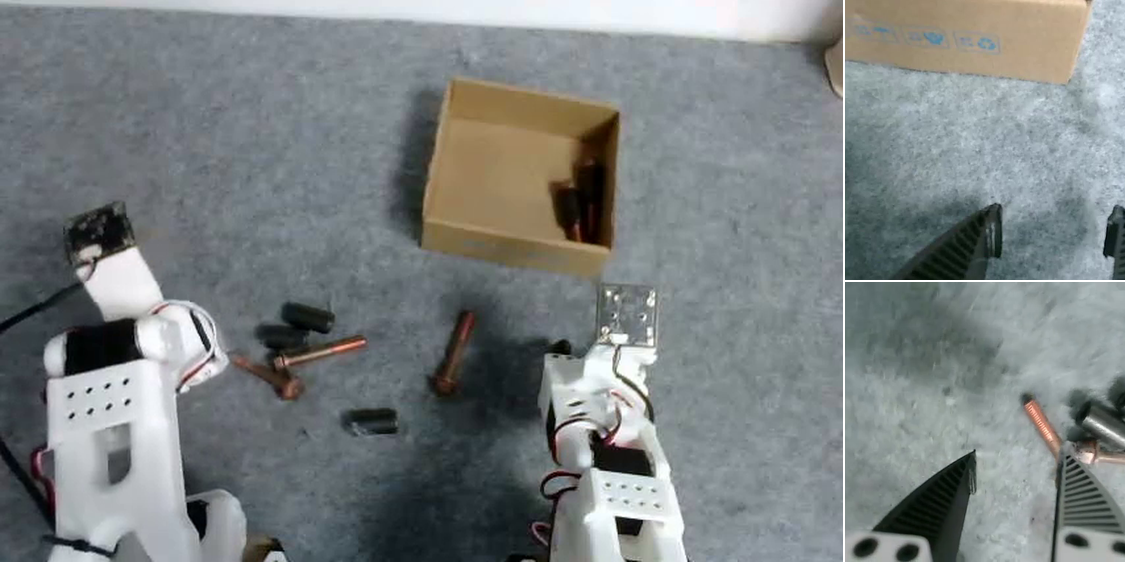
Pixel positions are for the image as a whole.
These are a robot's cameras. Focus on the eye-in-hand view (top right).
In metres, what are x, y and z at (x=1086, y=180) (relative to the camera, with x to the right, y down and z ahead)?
(0.044, 0.018, 0.140)

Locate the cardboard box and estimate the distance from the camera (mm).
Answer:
(930,30), 143 mm

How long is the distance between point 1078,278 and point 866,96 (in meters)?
0.126

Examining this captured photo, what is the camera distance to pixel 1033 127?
0.152m

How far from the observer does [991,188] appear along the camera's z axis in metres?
0.142

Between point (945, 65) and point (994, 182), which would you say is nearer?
point (994, 182)

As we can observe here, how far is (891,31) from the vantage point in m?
0.149

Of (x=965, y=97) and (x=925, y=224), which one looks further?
(x=965, y=97)

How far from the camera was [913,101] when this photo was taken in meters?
0.164

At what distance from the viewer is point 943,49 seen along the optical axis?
153 mm

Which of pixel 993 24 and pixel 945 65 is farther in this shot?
pixel 945 65

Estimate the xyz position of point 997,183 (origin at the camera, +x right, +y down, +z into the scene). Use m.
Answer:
(0.006, 0.019, 0.143)

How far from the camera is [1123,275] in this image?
0.086 meters

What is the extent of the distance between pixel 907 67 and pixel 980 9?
0.059m

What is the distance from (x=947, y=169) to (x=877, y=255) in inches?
1.71

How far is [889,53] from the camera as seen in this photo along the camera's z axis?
6.44 inches

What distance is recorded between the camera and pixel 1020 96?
0.160m

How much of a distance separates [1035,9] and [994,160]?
0.210 feet
